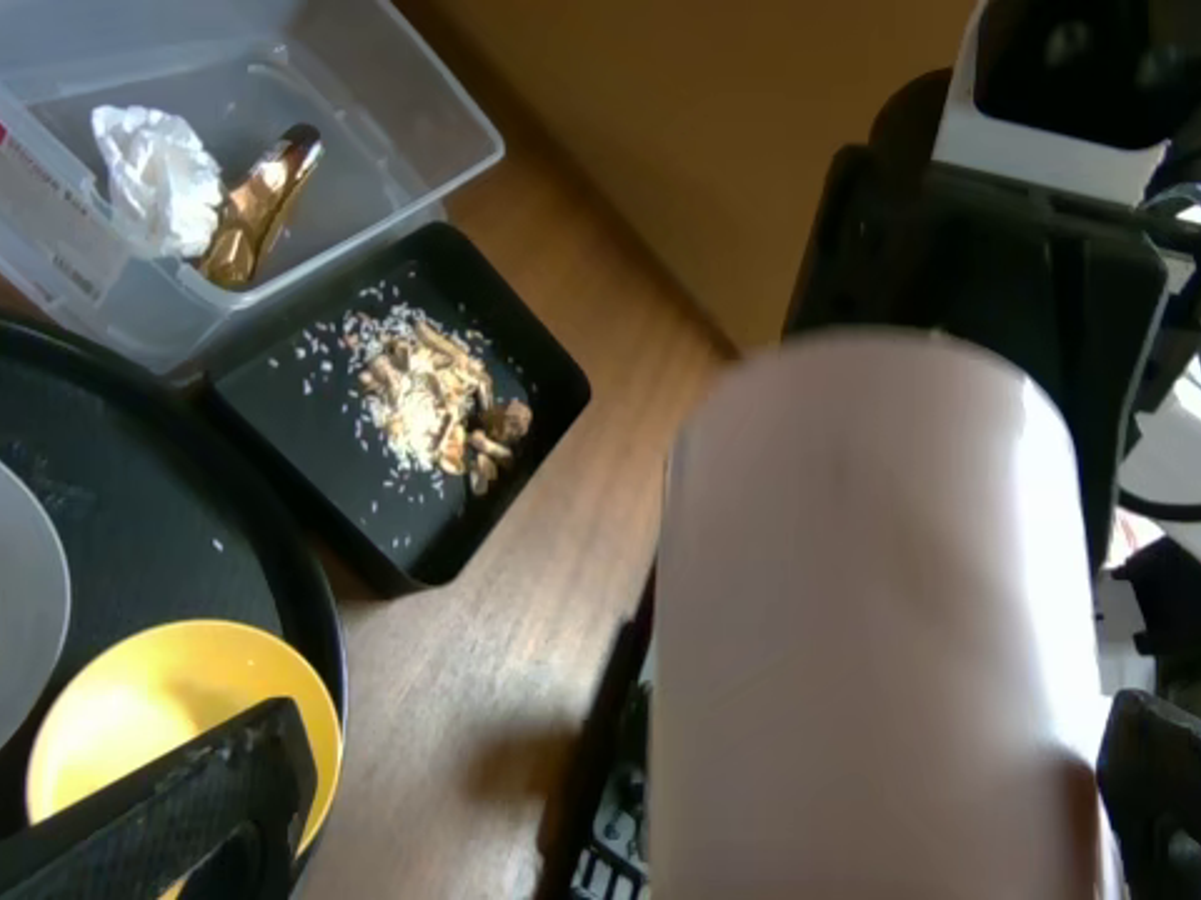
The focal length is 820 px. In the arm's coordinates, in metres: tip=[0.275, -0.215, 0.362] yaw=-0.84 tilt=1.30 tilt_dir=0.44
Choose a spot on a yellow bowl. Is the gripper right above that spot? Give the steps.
Yellow bowl: pixel (193, 671)
Spot straight below the gripper: left of the image
Offset right in the image: about 0.022 m
Offset up in the image: about 0.133 m
Image right, in the arm's axes = (cos(yaw), sin(yaw)) = (cos(-0.84), sin(-0.84)) = (0.667, -0.745)
Image up, in the arm's axes = (-sin(yaw), cos(yaw)) = (0.745, 0.667)
Move = offset right * image right + offset up * image up = 0.022 * (0.667, -0.745) + 0.133 * (0.745, 0.667) = (0.114, 0.072) m
New position = tip + move = (0.275, -0.215) + (0.114, 0.072) = (0.389, -0.143) m
Distance to move = sqrt(0.114^2 + 0.072^2) = 0.135 m
Lined up (within 0.02 m)? 0.135 >= 0.02, so no
